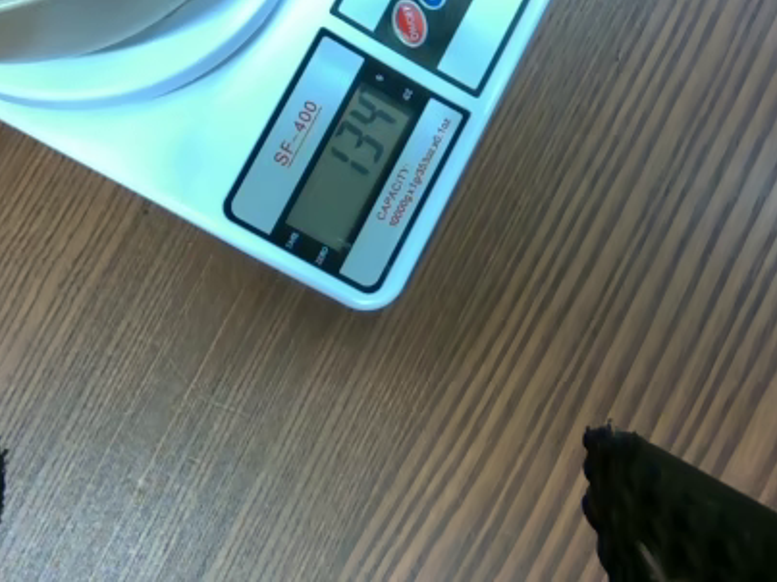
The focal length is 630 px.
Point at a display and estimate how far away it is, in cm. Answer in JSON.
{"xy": [359, 149], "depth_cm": 20.0}
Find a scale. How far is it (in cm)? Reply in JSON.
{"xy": [288, 110], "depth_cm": 19.8}
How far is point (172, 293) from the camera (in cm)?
21.6
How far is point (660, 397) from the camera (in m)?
0.214
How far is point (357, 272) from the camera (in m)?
0.199
